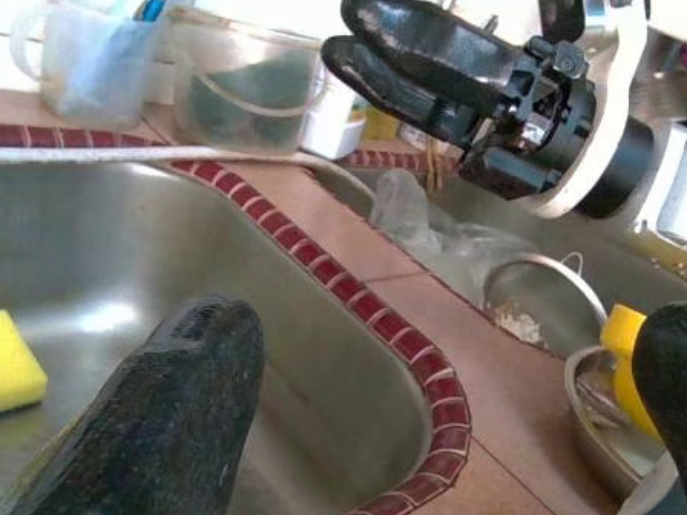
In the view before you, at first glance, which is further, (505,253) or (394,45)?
(505,253)

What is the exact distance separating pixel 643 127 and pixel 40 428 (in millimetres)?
392

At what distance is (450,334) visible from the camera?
0.36 m

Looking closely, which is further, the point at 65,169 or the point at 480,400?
the point at 65,169

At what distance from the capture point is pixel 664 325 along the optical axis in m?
0.09

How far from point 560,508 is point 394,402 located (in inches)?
4.32

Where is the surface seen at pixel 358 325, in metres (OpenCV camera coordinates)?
(0.009, 0.040, 0.361)

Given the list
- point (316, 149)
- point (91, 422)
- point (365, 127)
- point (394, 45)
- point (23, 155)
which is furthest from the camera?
point (365, 127)

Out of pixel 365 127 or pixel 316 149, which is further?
pixel 365 127

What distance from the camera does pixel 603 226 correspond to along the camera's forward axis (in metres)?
0.27

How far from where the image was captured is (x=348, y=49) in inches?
9.71

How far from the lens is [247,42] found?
0.44 metres

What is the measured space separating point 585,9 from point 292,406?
288mm

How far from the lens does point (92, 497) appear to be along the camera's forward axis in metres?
0.06

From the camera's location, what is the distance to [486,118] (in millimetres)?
244

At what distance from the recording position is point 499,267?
0.68 metres

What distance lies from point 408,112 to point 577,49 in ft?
0.23

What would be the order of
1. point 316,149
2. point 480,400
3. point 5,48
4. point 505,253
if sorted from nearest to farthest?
point 480,400
point 5,48
point 316,149
point 505,253

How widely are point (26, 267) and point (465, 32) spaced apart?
0.34 metres

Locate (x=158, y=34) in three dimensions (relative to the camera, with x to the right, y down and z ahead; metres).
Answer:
(-0.124, -0.152, 0.440)

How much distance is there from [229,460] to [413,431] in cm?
23.7

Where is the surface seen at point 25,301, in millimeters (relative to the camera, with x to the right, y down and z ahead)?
(-218, 31, 447)

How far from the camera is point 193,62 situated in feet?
1.44
